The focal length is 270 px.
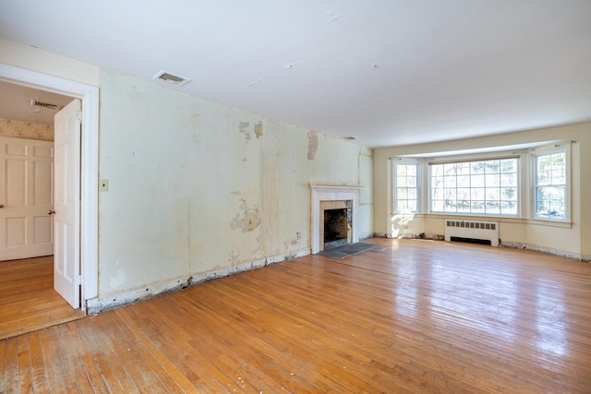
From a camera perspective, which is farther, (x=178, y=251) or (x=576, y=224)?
(x=576, y=224)

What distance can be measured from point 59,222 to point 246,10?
3.01 meters

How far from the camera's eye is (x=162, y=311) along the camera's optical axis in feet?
8.73

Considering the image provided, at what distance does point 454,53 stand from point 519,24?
18.4 inches

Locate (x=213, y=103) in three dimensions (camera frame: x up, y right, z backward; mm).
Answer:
(1260, -1104, -3588)

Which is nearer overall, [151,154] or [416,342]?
[416,342]

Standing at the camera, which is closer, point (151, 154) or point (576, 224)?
point (151, 154)

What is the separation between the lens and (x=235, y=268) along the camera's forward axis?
3.88 meters

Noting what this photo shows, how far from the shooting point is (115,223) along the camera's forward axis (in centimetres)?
275

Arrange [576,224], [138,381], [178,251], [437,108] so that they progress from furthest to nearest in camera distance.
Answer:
[576,224] > [437,108] > [178,251] > [138,381]

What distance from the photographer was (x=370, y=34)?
6.82 feet

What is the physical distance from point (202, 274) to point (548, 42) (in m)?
4.21

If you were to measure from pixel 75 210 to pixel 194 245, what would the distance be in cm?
127

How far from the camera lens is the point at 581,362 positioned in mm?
1872

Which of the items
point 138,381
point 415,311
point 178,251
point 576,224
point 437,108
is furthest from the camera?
point 576,224

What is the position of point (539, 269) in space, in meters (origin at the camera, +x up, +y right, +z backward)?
(-1.13, 3.79, -4.12)

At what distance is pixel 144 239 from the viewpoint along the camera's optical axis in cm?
295

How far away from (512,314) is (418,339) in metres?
1.21

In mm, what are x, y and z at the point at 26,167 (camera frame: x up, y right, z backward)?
(506, -4605, -4543)

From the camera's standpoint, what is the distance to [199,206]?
3.44 m

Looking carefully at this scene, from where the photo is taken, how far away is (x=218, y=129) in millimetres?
3652

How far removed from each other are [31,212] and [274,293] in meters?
4.60

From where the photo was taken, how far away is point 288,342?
212cm
